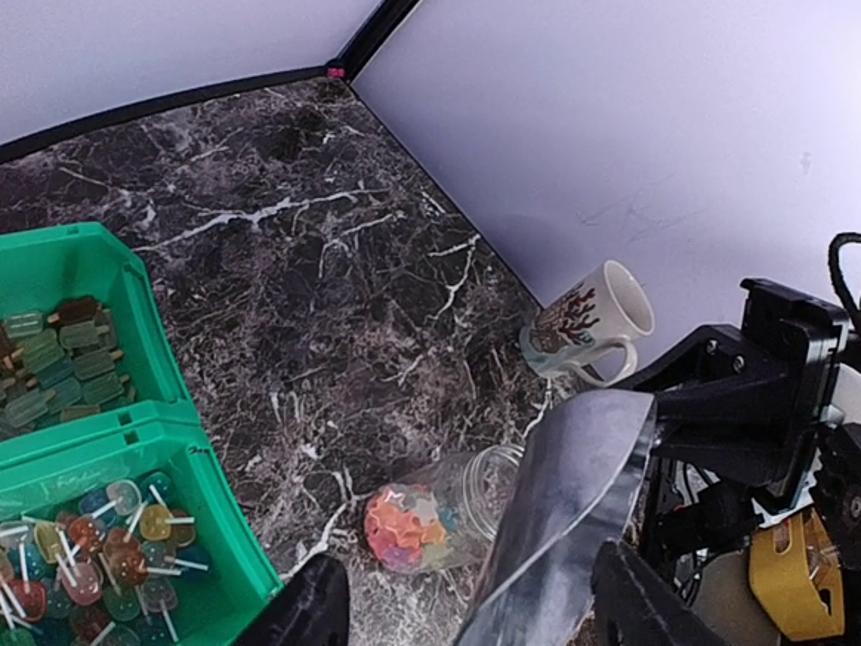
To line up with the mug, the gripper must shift right.
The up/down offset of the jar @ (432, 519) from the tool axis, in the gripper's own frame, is 16.1 cm down.
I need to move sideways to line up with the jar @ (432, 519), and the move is 2.2 cm left.
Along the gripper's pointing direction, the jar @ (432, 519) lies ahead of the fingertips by 16.1 cm.
